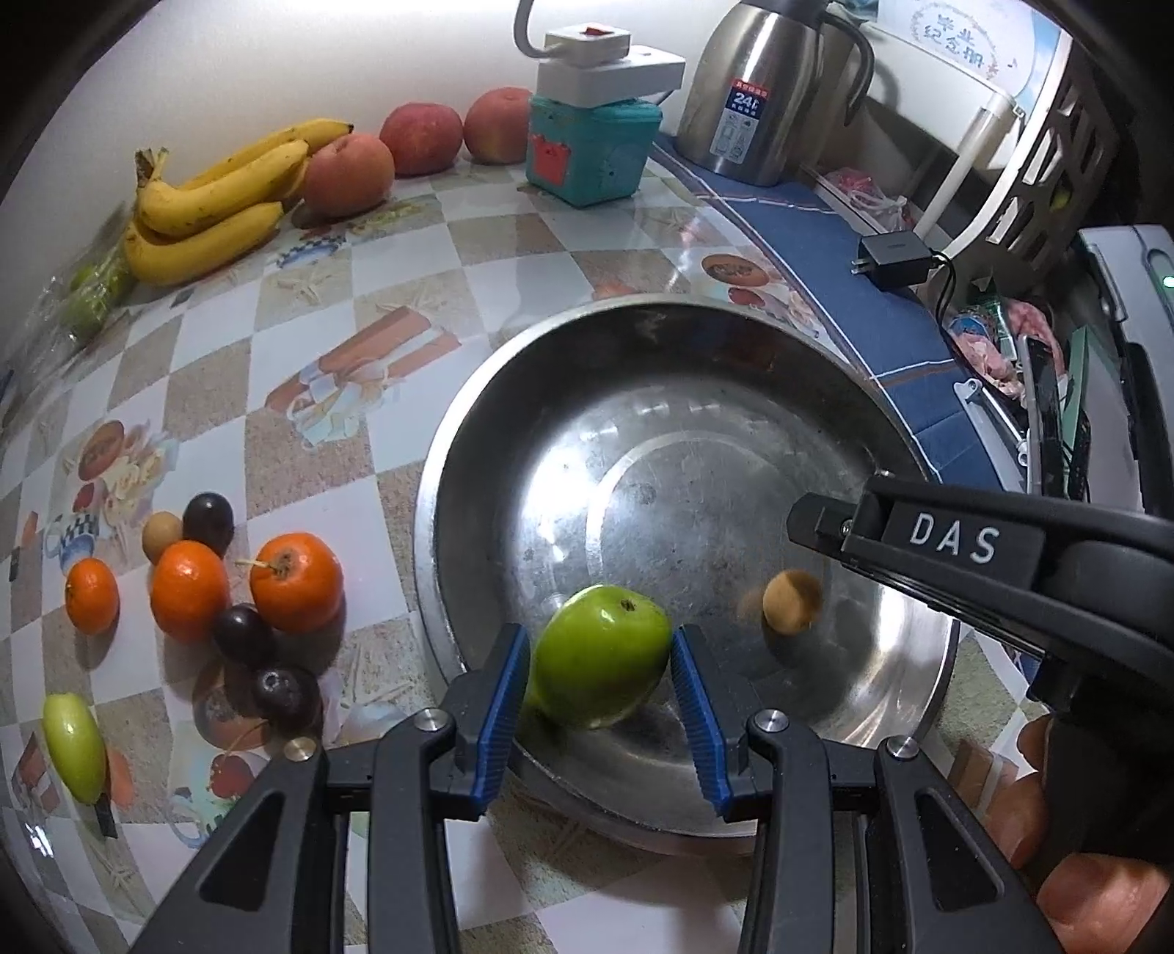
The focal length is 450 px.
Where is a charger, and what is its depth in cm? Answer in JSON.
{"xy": [896, 257], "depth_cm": 28.5}
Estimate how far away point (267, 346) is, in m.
0.190
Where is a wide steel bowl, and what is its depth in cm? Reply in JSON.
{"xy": [441, 514], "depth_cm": 14.0}
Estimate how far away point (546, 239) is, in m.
0.252
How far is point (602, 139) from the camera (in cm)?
22.6
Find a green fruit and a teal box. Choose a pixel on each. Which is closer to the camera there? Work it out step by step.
Green fruit: at (599, 654), depth ~ 10.9 cm
Teal box: at (591, 147), depth ~ 23.1 cm
Compare the depths: 10.9 < 23.1
Answer: green fruit
